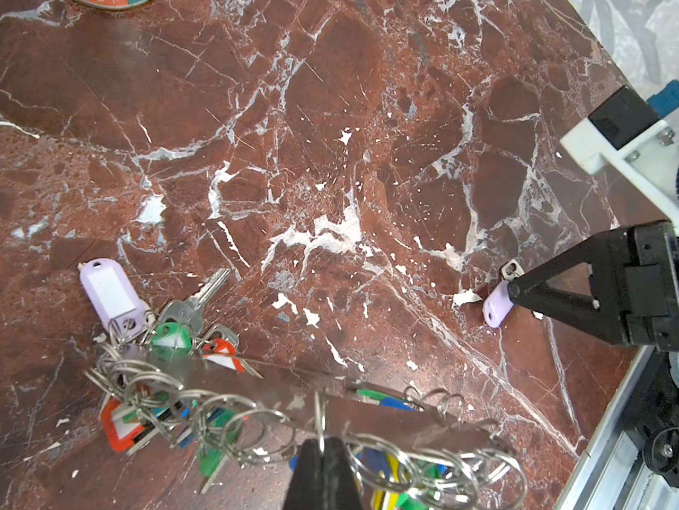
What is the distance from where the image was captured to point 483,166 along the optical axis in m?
0.344

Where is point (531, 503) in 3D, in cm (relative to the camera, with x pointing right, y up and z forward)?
(14.2, -17.2, 27.1)

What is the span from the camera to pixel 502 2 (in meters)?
0.423

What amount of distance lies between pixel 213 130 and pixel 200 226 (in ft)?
0.230

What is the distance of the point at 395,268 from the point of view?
28.0 centimetres

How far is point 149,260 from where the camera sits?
0.217 metres

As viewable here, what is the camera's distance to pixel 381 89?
0.323 m

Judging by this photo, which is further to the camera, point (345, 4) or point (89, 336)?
point (345, 4)

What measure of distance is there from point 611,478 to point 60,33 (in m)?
0.520

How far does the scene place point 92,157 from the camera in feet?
0.724

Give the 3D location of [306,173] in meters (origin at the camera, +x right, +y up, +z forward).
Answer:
(-0.026, 0.058, 0.274)

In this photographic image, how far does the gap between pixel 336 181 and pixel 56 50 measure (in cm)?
20.6

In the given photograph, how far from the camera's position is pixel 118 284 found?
19.9 cm

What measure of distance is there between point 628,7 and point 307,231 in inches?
21.48

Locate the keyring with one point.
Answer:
(169, 398)

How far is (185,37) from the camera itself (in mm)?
266

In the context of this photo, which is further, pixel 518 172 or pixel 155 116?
pixel 518 172

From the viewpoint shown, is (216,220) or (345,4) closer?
(216,220)
